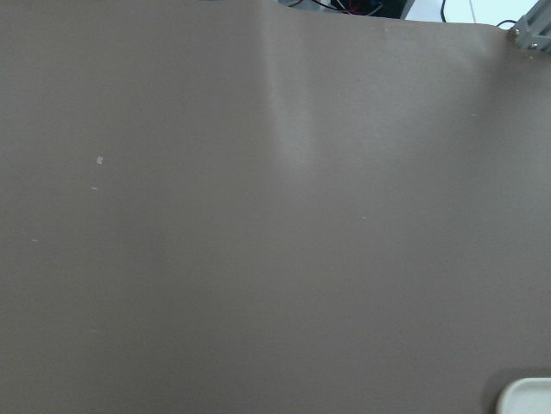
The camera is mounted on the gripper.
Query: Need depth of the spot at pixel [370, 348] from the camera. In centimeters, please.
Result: Approx. 35.3cm
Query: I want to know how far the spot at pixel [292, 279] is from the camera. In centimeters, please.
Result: Approx. 36.6cm
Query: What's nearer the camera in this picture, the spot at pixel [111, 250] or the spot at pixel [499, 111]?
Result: The spot at pixel [111, 250]
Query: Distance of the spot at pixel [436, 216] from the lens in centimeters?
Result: Approx. 40.5cm
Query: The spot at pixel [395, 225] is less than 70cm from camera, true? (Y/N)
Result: Y
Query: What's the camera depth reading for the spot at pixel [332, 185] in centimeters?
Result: Approx. 40.3cm
